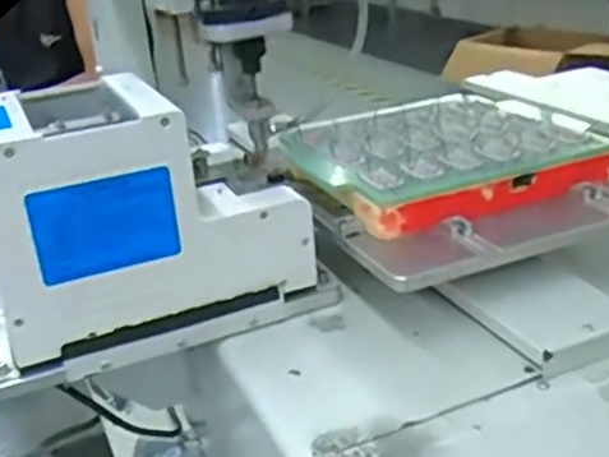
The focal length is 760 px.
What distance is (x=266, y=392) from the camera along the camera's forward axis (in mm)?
456

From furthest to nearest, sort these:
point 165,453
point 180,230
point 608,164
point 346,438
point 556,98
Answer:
1. point 556,98
2. point 165,453
3. point 608,164
4. point 180,230
5. point 346,438

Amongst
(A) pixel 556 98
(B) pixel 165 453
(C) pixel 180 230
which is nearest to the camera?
(C) pixel 180 230

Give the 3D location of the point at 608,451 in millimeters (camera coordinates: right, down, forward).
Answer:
(166, 122, 418)

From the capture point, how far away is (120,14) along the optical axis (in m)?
0.598

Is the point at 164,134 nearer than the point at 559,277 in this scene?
Yes

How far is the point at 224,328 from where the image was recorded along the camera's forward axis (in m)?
0.506

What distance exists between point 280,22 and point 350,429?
0.256 metres

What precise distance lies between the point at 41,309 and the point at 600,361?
13.13 inches

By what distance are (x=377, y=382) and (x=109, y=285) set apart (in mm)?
173

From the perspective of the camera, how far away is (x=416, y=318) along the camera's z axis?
514mm

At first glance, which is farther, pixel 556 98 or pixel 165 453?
pixel 556 98

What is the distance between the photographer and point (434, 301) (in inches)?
20.79

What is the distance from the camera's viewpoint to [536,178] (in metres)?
0.534

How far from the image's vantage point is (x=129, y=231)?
1.504ft

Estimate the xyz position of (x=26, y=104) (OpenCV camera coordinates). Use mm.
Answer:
(-192, -86, 523)

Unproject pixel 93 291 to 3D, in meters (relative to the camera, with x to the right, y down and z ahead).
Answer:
(-0.129, 0.039, 0.463)

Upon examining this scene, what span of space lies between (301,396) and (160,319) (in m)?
0.107

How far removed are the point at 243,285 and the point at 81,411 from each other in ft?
0.561

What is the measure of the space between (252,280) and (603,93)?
67.1cm

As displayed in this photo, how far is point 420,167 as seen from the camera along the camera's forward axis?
537mm

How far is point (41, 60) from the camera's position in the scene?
1.425 m
